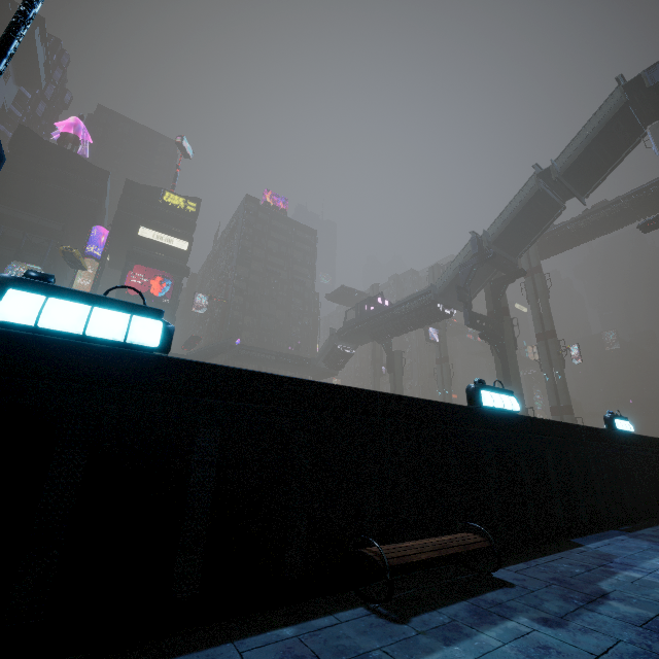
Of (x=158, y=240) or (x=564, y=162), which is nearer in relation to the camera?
(x=564, y=162)

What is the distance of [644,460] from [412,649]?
32.4 feet

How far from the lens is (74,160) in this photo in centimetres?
5141

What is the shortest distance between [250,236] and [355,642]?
67689 mm

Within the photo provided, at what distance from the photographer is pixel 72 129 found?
53469 millimetres

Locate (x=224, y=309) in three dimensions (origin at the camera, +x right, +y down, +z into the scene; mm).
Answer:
(-19130, -3675, 60312)

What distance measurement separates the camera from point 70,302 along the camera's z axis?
2.65 meters

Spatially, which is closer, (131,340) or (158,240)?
(131,340)

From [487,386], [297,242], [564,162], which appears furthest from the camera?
[297,242]

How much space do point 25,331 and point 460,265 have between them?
113ft

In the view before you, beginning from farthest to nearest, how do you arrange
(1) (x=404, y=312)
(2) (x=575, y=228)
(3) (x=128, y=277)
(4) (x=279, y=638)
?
(3) (x=128, y=277), (2) (x=575, y=228), (1) (x=404, y=312), (4) (x=279, y=638)

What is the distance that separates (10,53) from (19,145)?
6737 cm

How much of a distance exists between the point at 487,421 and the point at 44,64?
327 ft

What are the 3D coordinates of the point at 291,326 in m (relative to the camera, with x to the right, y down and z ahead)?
(-7.36, -0.50, 64.50)

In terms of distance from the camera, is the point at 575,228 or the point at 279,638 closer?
the point at 279,638

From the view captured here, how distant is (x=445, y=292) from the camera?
116 feet

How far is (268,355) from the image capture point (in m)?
49.9

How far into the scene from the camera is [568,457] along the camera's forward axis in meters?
6.29

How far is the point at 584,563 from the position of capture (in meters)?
4.27

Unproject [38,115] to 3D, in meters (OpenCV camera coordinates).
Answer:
(-68.09, -50.01, 77.12)

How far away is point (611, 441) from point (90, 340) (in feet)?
34.9

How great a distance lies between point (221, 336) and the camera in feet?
190

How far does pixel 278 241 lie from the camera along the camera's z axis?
70.2 m
